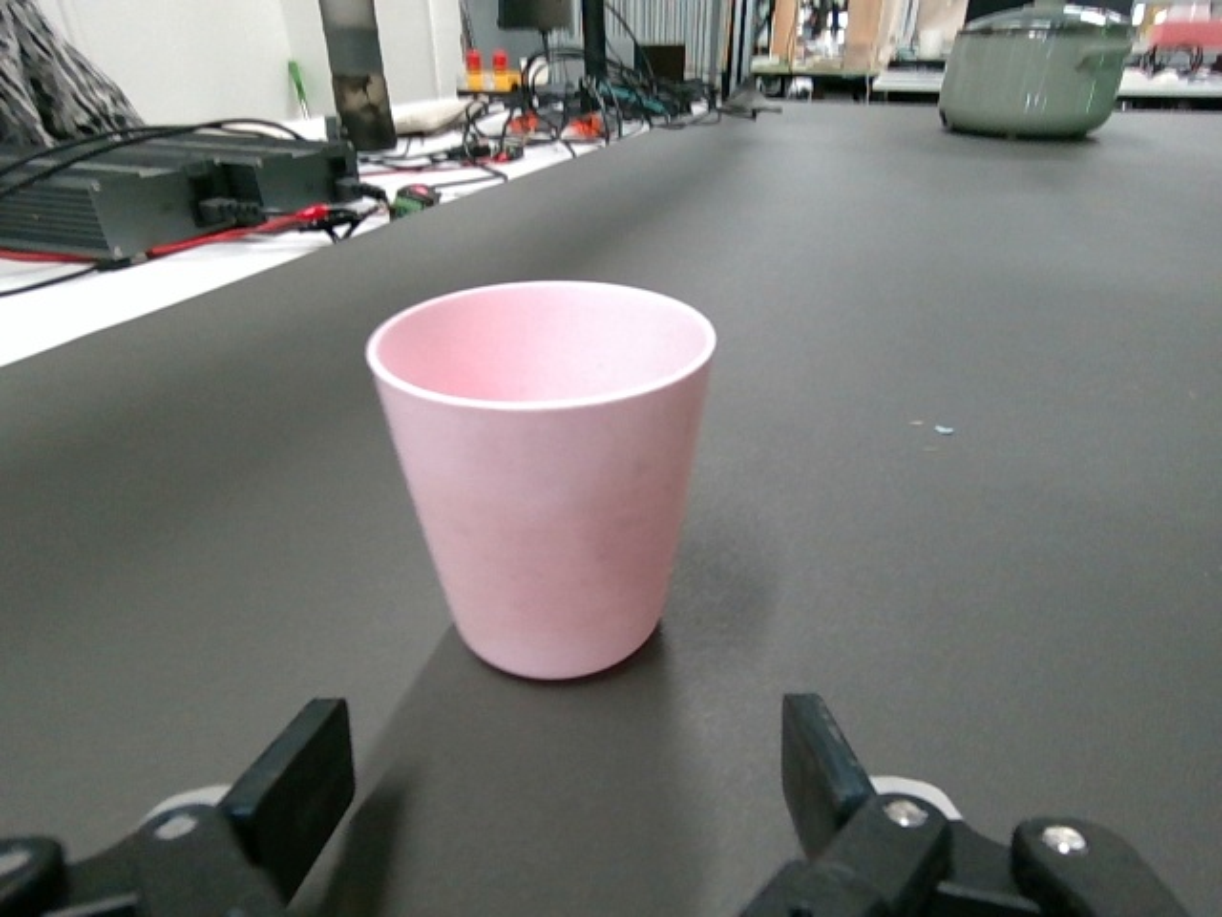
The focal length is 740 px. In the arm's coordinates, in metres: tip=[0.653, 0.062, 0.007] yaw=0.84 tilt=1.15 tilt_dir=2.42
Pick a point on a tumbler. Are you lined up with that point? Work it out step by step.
Tumbler: pixel (543, 491)
Where the gripper would land if lowered vertically: (571, 757)
Error right in the picture: about -0.003 m
Error up in the picture: about 0.012 m
Picture right, in the arm's axes = (cos(yaw), sin(yaw)) = (cos(0.84), sin(0.84)) = (0.667, 0.745)
Picture up, in the arm's axes = (-sin(yaw), cos(yaw)) = (-0.745, 0.667)
Move = error right * picture right + error up * picture up = -0.003 * (0.667, 0.745) + 0.012 * (-0.745, 0.667) = (-0.011, 0.006) m
Target = tip + move = (0.653, 0.062) + (-0.011, 0.006) = (0.642, 0.068) m
Distance to move = sqrt((-0.011)^2 + 0.006^2) = 0.013 m
Lined up (within 0.02 m)? 0.013 < 0.02, so yes
